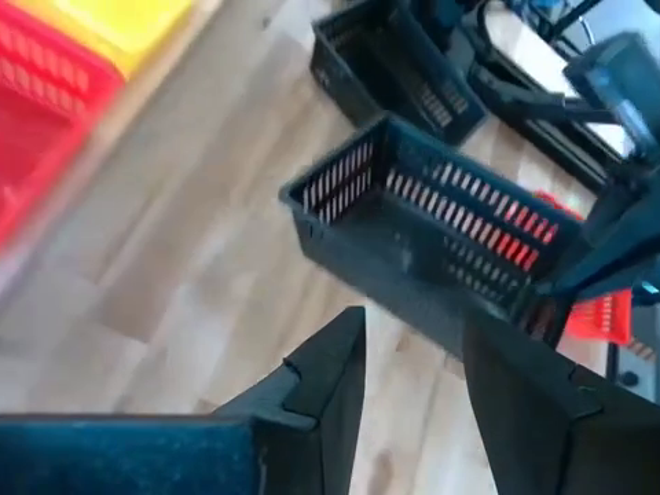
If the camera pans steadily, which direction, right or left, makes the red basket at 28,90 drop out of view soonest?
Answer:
right
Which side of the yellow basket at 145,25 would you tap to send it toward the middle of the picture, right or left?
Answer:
left
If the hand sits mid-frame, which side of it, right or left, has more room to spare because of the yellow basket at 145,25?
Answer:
right
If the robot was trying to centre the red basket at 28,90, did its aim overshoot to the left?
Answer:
no
